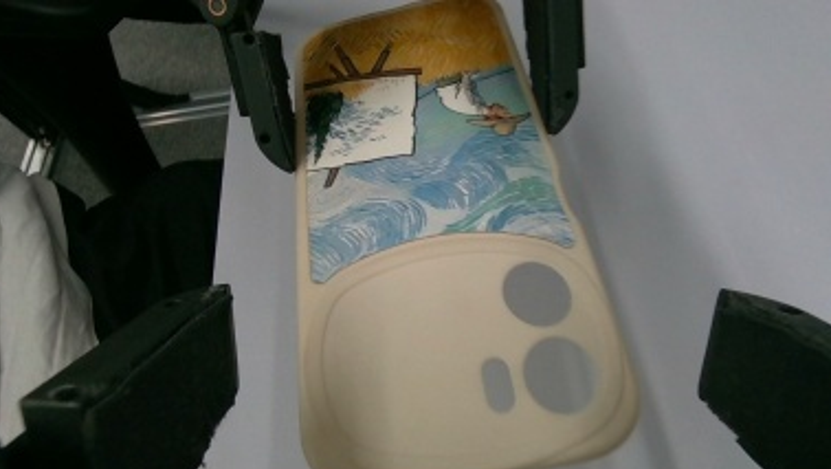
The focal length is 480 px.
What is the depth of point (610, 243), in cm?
23.7
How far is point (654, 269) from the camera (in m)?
0.229
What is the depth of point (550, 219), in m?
0.129
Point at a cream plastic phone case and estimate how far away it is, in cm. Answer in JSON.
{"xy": [467, 379], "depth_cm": 11.1}
